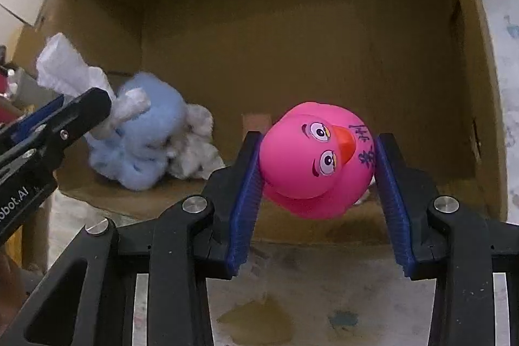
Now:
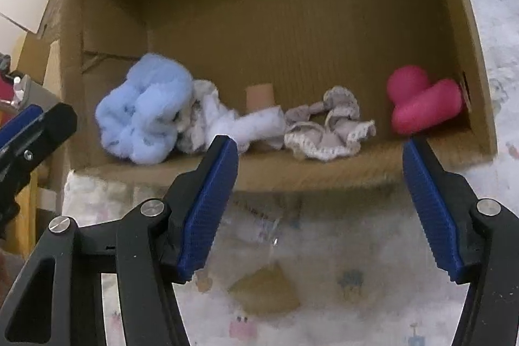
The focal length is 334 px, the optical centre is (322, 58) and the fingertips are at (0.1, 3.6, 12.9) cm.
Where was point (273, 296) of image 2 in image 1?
[264, 329]
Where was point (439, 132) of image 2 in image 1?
[442, 178]
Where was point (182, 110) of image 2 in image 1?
[174, 135]
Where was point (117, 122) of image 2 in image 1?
[106, 144]
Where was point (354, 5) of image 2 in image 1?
[360, 36]
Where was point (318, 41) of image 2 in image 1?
[321, 73]
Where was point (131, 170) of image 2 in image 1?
[118, 197]
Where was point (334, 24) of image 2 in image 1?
[338, 55]
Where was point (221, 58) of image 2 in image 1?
[217, 84]
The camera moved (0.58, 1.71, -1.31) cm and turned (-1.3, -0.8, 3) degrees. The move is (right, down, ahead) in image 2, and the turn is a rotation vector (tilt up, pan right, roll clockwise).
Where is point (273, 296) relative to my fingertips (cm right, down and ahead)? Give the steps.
Match in image 1: (264, 329)
Lens distortion: too large to triangulate
Depth ~ 17.4 cm
Right of the camera ~ -3.1 cm
Down from the camera ~ 15.4 cm
Offset = (right, down, depth) - fingertips = (-3.1, 15.4, 17.4) - (0.1, 3.6, 12.9) = (-3.2, 11.8, 4.5) cm
Between the fingers? no
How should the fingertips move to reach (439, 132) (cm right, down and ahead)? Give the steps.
Match in image 1: (442, 178)
Lens distortion: too large to triangulate
Depth ~ 18.5 cm
Right of the camera ~ 6.9 cm
Down from the camera ~ 4.4 cm
Offset = (right, down, depth) - fingertips = (6.9, 4.4, 18.5) - (0.1, 3.6, 12.9) = (6.8, 0.8, 5.6) cm
Between the fingers? no
